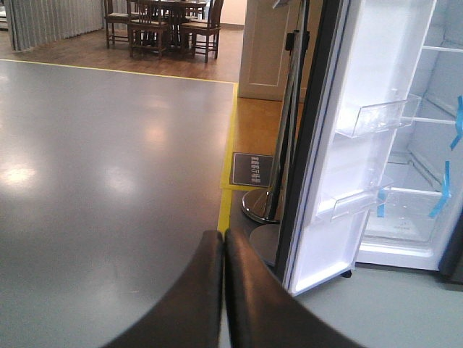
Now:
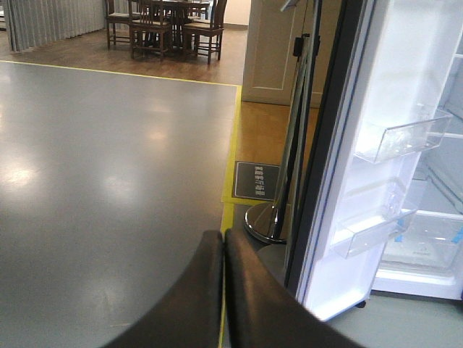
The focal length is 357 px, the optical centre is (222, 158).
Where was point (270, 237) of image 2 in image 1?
[266, 218]
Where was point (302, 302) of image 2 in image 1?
[291, 269]
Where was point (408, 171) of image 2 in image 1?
[386, 150]
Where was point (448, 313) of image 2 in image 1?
[427, 283]
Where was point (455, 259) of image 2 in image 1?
[432, 233]
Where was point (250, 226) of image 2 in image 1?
[247, 209]
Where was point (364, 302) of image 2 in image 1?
[350, 272]
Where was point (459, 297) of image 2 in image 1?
[436, 268]
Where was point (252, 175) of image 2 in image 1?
[249, 165]
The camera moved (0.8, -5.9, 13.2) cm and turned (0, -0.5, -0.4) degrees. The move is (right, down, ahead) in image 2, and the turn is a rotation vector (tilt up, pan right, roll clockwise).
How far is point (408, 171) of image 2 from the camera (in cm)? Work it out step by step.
Match in image 1: (386, 150)
Lens distortion: small
With the camera's turn undone = (386, 150) rotated by (0, 0.5, 0.4) degrees = (390, 151)
Parallax in y = 151 - 171 = -20 px
Pixels from centre = 151 - 158 = -7 px
Depth = (focal length × move down - pixels from centre × move ahead) / parallax = (357 × (-5.9) - (-7) × 13.2) / (-20) = (-2106.3 - (-92.4)) / (-20) = -2013.9 / (-20) = 100.7 cm
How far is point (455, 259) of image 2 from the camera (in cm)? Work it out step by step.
Match in image 1: (432, 233)
Lens distortion: small
With the camera's turn undone = (432, 233) rotated by (0, 0.5, 0.4) degrees = (436, 235)
Parallax in y = 235 - 259 = -24 px
Pixels from centre = 235 - 158 = 77 px
Depth = (focal length × move down - pixels from centre × move ahead) / parallax = (357 × (-5.9) - 77 × 13.2) / (-24) = (-2106.3 - 1016.4) / (-24) = -3122.7 / (-24) = 130.1 cm
